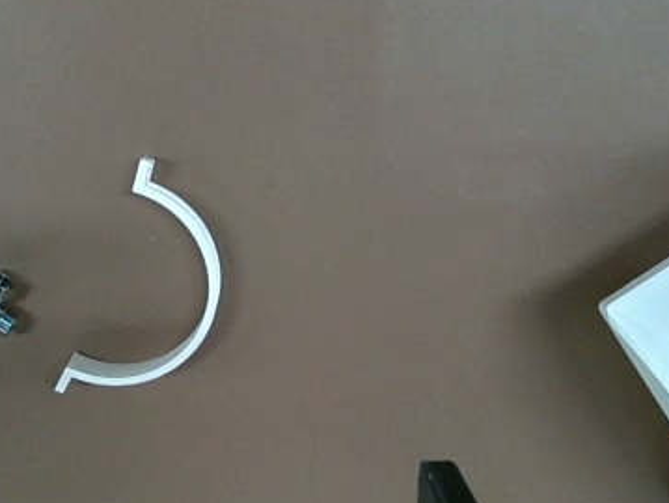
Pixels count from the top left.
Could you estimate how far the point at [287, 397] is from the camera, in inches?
Somewhere near 23.0 inches.
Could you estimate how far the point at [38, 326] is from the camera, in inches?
Somewhere near 21.8 inches.
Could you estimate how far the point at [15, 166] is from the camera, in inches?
Somewhere near 20.7 inches.
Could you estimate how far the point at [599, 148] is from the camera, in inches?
Somewhere near 22.1 inches.
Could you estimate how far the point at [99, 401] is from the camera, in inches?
Somewhere near 22.5 inches.
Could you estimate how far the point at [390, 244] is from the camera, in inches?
Somewhere near 22.2 inches.
